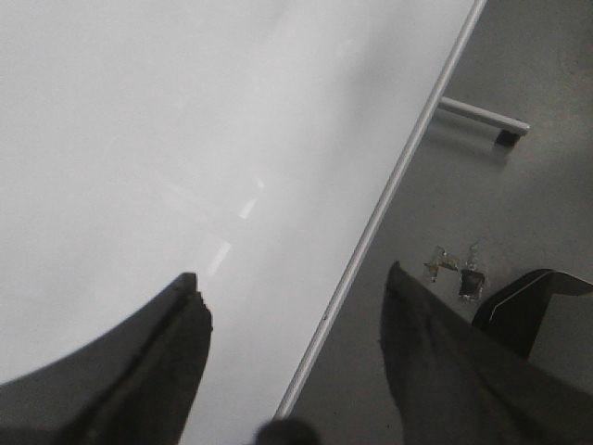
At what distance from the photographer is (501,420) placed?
0.219 feet

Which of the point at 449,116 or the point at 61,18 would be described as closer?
the point at 61,18

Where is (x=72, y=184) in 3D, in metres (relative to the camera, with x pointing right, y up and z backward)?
(-0.136, 0.010, -0.277)

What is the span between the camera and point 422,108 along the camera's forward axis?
1.630 feet

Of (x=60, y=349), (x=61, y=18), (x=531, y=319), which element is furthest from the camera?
(x=531, y=319)

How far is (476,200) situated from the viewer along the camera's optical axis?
114.0 centimetres

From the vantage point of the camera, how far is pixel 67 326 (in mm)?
288

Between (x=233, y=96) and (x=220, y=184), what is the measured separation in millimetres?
66

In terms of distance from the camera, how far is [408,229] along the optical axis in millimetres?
1142

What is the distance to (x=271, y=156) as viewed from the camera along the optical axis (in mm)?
373

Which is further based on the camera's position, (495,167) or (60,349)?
(495,167)

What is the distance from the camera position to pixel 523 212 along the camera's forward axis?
1.110m

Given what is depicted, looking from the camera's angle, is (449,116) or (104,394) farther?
(449,116)

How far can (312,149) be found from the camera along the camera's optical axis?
0.402m

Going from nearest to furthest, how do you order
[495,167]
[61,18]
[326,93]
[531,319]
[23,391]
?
[23,391]
[61,18]
[326,93]
[531,319]
[495,167]

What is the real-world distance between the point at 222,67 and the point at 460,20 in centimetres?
32.1

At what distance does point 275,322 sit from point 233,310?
0.050 meters

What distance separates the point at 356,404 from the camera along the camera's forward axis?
3.390 ft

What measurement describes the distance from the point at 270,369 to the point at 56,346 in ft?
0.609

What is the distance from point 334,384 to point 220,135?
86.6cm

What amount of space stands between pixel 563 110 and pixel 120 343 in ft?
4.358

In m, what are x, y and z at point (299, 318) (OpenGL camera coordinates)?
(0.002, -0.108, -0.423)

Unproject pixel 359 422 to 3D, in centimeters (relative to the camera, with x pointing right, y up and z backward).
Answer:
(13.8, -49.1, -102.0)
